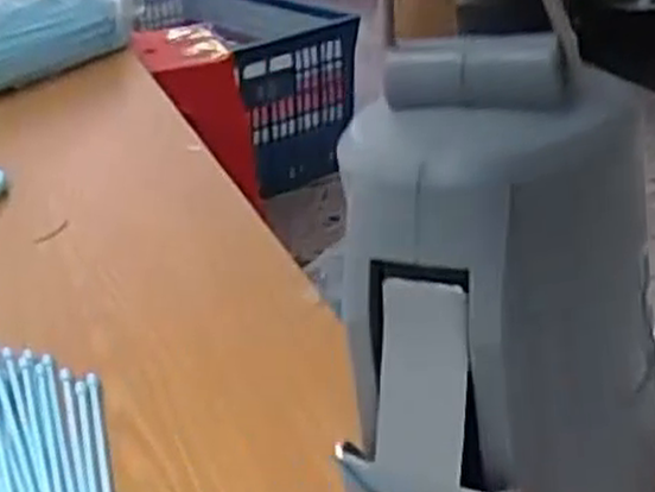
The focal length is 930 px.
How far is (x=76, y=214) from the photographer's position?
28.08 inches

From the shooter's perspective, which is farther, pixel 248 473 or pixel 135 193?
pixel 135 193

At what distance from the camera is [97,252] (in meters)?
0.656

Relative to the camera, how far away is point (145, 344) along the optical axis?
1.838 feet

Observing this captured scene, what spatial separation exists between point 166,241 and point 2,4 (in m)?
0.493

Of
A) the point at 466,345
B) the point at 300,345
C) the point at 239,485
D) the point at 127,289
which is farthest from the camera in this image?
the point at 127,289

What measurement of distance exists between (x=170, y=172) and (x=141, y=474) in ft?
1.154

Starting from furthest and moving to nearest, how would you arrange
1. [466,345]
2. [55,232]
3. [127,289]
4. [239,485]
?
[55,232]
[127,289]
[239,485]
[466,345]

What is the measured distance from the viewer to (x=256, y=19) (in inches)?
105.47

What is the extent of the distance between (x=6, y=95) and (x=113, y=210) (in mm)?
351

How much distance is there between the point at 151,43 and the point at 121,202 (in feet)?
4.093

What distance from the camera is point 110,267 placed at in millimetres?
640

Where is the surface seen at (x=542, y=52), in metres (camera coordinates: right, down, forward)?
(0.022, -0.020, 0.099)

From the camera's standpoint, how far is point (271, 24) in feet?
8.489

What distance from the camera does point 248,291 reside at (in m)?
0.602

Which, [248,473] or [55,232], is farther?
[55,232]

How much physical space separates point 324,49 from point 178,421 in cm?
201.5

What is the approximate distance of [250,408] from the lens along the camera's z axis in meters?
0.505

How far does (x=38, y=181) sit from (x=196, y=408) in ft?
1.118

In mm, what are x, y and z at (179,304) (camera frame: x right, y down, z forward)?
(-96, 38, 597)

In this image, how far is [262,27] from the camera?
262.6 cm

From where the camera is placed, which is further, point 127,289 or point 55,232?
point 55,232

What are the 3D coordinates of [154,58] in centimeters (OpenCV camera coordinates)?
(-36.3, -39.2, 191.2)
